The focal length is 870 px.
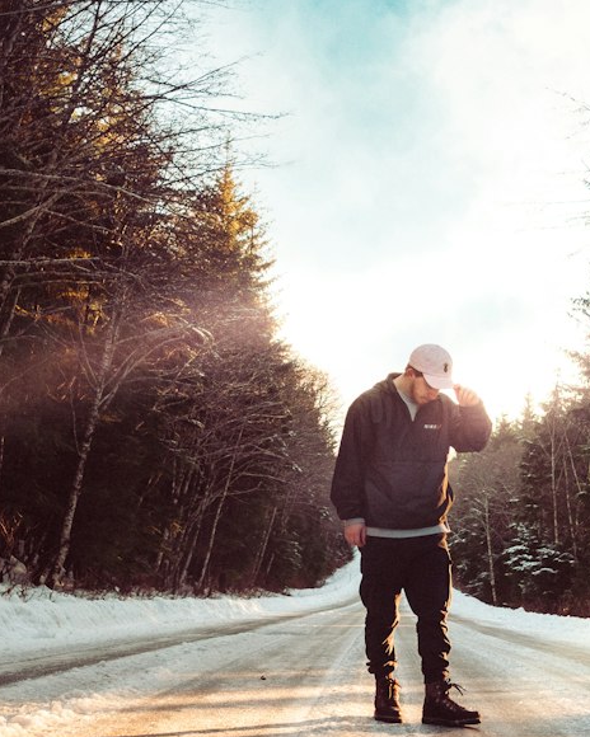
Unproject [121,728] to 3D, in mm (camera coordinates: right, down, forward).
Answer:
(-700, 1463, 4145)

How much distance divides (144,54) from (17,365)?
1067 cm

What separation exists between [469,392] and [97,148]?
7.13m

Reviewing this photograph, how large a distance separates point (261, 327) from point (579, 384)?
10032 mm

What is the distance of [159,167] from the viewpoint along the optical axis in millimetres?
10111

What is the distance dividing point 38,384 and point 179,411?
7049mm

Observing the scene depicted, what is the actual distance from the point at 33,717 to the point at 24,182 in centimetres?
979

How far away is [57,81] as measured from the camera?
10356mm

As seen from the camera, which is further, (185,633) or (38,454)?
(38,454)

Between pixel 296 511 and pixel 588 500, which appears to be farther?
pixel 296 511

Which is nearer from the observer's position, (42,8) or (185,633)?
(42,8)

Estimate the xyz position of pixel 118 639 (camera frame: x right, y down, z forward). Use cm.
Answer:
(-200, 306, 1139)

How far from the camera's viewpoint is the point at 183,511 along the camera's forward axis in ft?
103

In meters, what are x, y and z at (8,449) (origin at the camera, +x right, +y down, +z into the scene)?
(-6.43, 1.63, 21.55)

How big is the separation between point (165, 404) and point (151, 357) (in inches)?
173

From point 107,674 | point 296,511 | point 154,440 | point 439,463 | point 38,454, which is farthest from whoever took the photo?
point 296,511

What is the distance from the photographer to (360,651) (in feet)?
30.4

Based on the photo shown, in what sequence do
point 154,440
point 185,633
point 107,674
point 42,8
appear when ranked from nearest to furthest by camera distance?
1. point 107,674
2. point 42,8
3. point 185,633
4. point 154,440

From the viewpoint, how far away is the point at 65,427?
21.4m

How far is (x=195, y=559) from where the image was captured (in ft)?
130

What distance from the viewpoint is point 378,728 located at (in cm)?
413

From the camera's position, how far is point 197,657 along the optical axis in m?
7.89

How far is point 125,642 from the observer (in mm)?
10459
